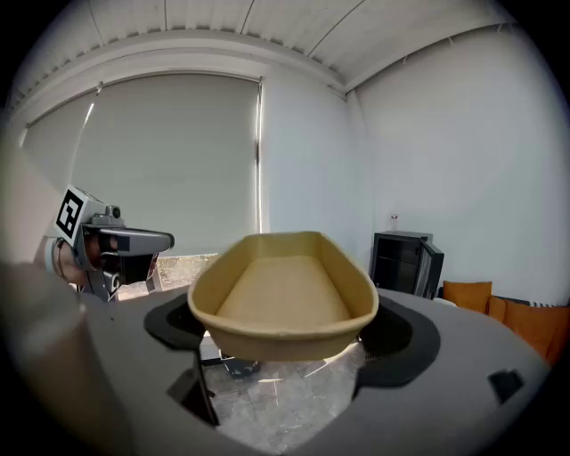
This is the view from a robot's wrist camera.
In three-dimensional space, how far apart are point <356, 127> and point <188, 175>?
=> It's about 173.2 centimeters.
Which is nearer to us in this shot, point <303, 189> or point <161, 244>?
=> Point <161, 244> is nearer.
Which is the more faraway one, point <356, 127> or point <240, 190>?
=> Point <356, 127> sits farther back.
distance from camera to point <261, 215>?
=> Approximately 101.5 centimeters.
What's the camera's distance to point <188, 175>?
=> The depth is 81.0 centimeters.
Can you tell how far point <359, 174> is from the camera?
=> About 129.3 centimeters.
